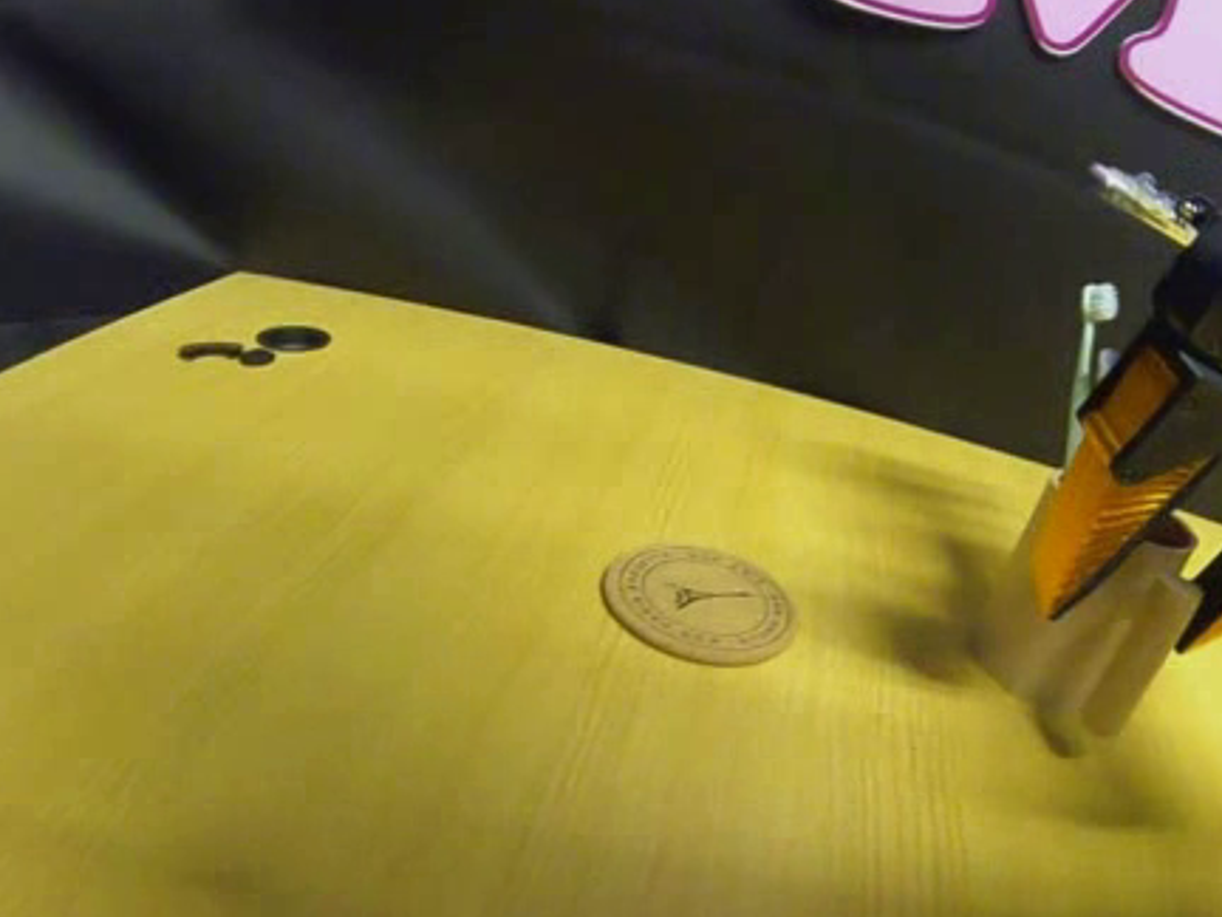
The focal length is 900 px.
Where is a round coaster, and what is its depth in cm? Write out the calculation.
Location: (700, 607)
Opposite edges: (602, 585), (796, 624)
Size in pixels = sqrt((796 - 602)**2 + (624 - 585)**2) = 198 px
True size ~ 9.0 cm
Distance = focal length * true size / size in pixels = 900 * 9.0 / 198 = 40.9 cm
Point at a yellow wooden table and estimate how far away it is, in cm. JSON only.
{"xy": [182, 723], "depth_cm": 28.2}
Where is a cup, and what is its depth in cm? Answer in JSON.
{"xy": [1127, 641], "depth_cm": 30.9}
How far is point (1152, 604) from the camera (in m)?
0.30
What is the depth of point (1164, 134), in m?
0.44
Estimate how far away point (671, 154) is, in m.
0.55
